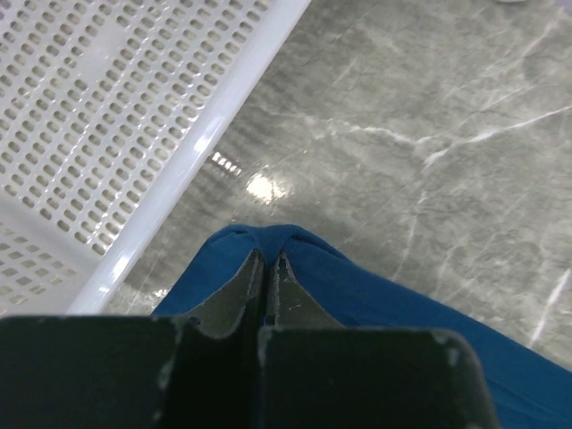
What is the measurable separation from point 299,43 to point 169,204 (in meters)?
0.175

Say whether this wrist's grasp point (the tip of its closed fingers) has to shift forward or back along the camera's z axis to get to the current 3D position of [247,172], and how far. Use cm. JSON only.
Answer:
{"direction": "forward", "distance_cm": 11.8}

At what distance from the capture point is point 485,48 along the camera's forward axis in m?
0.268

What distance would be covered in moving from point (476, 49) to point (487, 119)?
55 mm

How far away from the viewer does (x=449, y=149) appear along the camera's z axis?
270 millimetres

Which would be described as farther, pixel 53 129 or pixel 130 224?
pixel 53 129

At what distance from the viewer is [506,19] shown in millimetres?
268

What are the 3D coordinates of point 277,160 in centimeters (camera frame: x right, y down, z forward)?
(-0.6, -4.3, 26.7)

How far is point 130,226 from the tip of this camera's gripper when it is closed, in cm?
7.0

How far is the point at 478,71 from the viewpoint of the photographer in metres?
0.269

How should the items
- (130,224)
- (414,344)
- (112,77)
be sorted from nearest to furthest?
(414,344) → (130,224) → (112,77)

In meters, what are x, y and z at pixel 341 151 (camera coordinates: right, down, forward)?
(0.044, -0.050, 0.268)

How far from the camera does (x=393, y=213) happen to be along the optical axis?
27.0cm

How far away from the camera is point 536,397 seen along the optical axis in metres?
0.255

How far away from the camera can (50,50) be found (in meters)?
0.258

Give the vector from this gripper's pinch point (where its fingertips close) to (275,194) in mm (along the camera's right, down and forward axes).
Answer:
(-1, -35, 118)

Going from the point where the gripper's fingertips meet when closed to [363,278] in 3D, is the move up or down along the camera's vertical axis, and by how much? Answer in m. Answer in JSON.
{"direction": "down", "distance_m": 0.026}

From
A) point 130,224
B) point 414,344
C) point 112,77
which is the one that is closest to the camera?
point 414,344

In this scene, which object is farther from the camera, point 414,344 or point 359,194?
point 359,194

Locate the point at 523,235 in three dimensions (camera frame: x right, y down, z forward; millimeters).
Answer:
(187, 15, 272)

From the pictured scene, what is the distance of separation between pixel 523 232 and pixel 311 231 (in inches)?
6.57

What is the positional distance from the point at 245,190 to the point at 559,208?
246mm

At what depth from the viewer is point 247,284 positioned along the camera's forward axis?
0.103m

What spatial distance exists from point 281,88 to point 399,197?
0.402 feet

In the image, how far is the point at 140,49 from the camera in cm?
25.9

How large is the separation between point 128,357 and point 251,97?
0.257 metres

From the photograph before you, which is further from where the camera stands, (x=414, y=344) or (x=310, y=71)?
(x=310, y=71)
